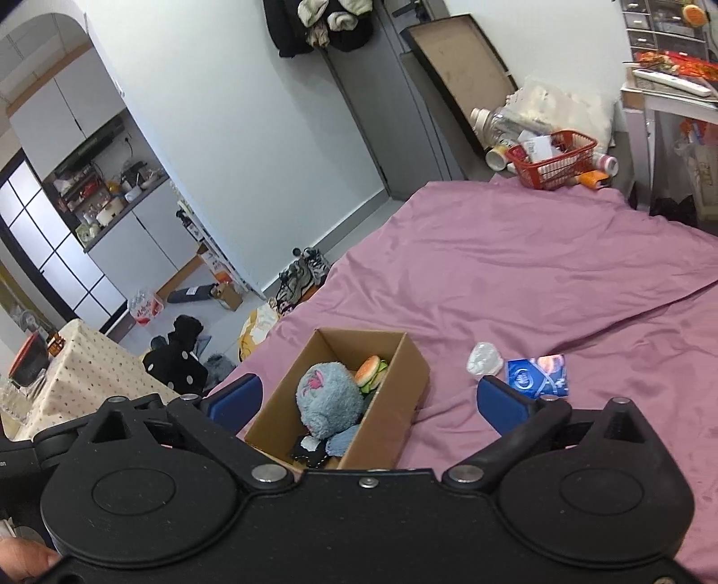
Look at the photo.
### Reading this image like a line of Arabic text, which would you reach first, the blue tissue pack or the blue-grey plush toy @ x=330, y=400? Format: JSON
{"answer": "the blue tissue pack"}

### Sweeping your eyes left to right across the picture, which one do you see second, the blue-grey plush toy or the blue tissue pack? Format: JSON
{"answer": "the blue tissue pack"}

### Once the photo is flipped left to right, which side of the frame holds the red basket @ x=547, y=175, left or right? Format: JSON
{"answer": "left"}

